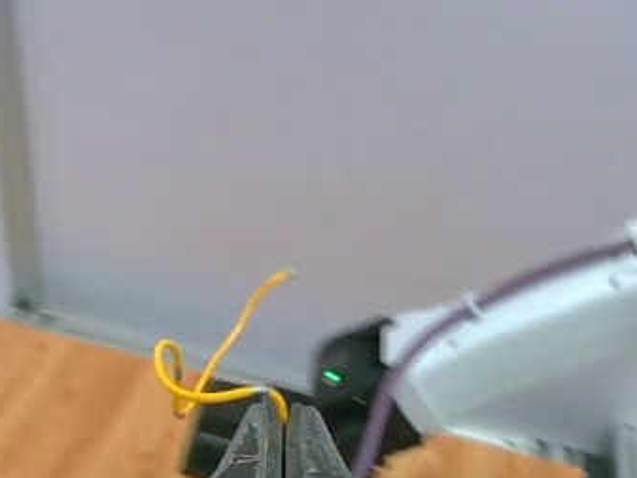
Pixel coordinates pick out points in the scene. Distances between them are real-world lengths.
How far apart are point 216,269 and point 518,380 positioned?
0.538 m

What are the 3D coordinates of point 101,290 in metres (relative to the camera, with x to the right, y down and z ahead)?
(-0.271, 0.065, 1.009)

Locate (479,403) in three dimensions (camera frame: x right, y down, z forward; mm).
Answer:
(95, 98, 482)

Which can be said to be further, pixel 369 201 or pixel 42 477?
pixel 369 201

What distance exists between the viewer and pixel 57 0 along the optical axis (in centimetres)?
83.3

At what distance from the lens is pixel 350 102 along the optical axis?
817 millimetres

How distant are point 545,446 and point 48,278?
2.084 ft

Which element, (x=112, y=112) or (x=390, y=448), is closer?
(x=390, y=448)

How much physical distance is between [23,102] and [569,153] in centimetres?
57.2

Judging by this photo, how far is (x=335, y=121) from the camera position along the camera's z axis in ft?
2.726

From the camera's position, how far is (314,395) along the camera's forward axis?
0.496m

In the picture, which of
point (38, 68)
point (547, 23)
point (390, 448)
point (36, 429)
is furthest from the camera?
point (38, 68)

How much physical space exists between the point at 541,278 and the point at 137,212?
575 millimetres

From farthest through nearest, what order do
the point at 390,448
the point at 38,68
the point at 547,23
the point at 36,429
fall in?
the point at 38,68, the point at 36,429, the point at 547,23, the point at 390,448

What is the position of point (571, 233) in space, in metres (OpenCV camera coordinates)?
(0.252, -0.004, 0.831)

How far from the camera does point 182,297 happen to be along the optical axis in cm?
98.4

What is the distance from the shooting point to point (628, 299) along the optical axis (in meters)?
0.439

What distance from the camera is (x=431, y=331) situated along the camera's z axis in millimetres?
480

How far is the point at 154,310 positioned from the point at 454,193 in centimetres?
40.3

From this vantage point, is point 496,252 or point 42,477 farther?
point 496,252

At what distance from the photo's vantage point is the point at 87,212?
0.952 meters

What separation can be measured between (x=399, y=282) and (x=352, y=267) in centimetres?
5.5

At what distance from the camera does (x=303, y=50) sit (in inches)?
31.56
